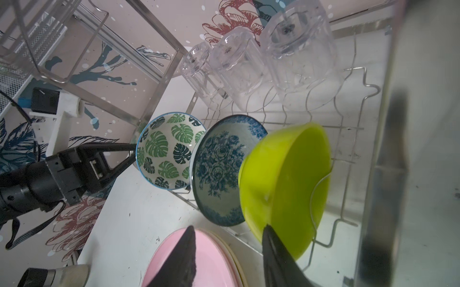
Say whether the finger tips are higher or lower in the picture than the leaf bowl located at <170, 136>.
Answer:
Lower
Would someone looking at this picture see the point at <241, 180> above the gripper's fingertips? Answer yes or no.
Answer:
Yes
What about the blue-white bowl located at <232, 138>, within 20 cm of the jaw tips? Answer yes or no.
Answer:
Yes
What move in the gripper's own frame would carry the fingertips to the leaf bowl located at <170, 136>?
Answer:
Left by 10.6 cm / down by 4.1 cm / forward by 21.1 cm
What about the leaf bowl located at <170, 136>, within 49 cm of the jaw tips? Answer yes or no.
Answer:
Yes
